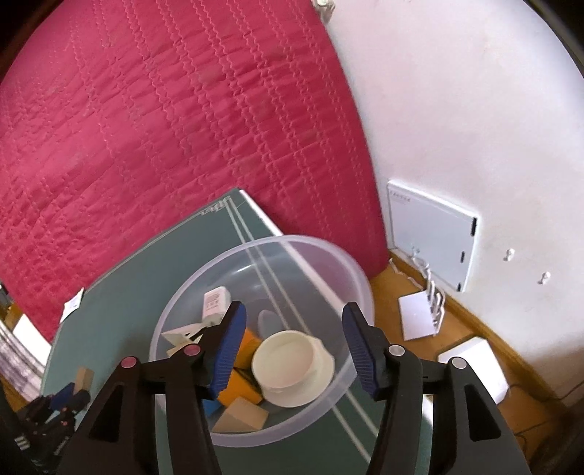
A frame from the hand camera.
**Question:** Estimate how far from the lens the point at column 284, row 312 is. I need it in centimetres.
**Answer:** Around 22.1 centimetres.

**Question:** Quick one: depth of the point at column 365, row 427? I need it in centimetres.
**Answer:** 11.2 centimetres, roughly.

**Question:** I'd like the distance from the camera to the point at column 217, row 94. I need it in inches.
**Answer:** About 20.0 inches.

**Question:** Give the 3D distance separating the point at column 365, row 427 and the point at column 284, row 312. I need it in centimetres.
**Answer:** Around 13.6 centimetres, point to point.

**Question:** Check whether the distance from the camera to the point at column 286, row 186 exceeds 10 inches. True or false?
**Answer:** True

